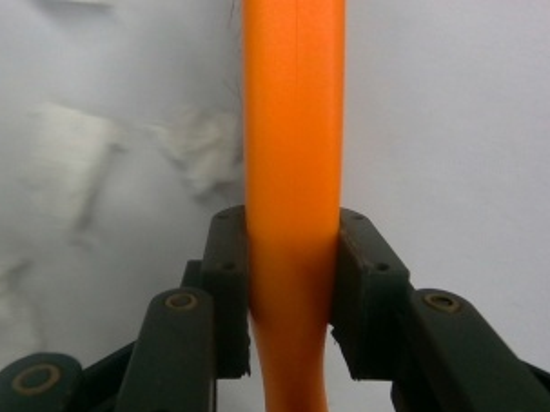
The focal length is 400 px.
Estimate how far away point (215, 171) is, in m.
0.16
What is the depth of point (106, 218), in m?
0.15
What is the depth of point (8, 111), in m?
0.15
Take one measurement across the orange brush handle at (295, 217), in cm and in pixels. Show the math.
Real size ≈ 2.1 cm
Endpoints: (247, 217), (338, 217)
Size in pixels = 338 - 247 = 91 px
